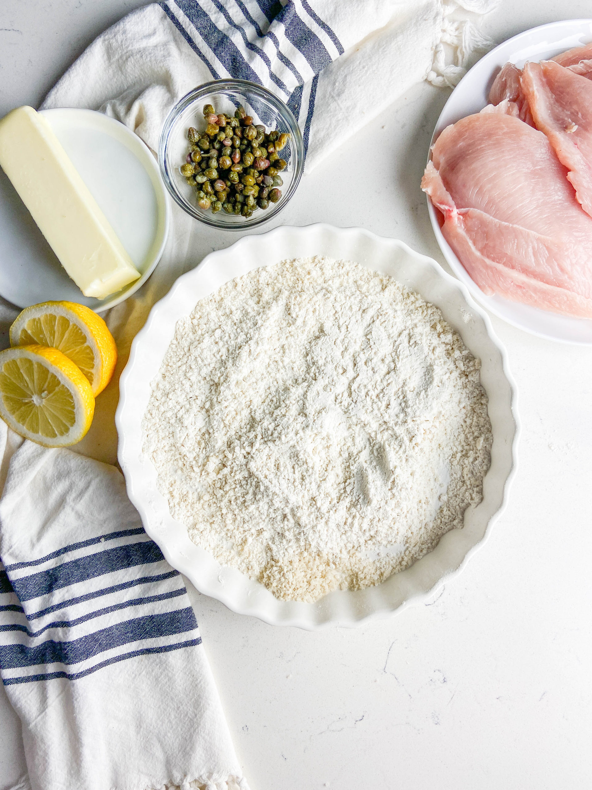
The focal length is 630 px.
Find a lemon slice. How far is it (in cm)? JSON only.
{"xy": [70, 337], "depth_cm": 38.7}
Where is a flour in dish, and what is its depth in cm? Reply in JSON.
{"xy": [318, 427], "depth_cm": 37.5}
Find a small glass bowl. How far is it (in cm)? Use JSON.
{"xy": [228, 105], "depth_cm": 41.8}
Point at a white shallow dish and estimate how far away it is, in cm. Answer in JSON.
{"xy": [371, 259], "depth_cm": 39.8}
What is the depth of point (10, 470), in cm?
41.4
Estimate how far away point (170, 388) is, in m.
0.394
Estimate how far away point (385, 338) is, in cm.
38.9
